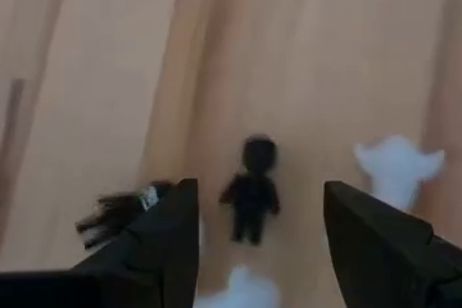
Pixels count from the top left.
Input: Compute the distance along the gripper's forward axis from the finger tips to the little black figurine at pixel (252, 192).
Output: 24 mm
